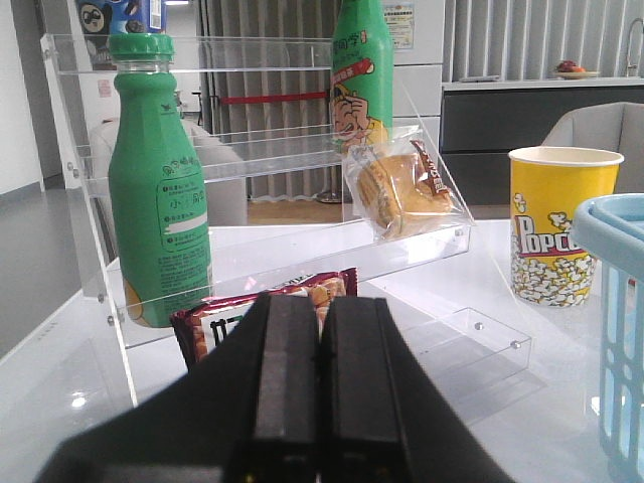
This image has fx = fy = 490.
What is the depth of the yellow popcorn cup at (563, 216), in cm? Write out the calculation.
Real span ~ 19.8 cm
Edges: (561, 306), (566, 147)
Span in pixels = sqrt((566 - 561)**2 + (306 - 147)**2) = 159 px
Depth = focal length * real span / span in pixels = 490 * 19.8 / 159 = 61.0 cm
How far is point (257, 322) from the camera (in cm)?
10.3
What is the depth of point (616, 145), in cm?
158.5
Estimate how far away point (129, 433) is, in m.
0.07
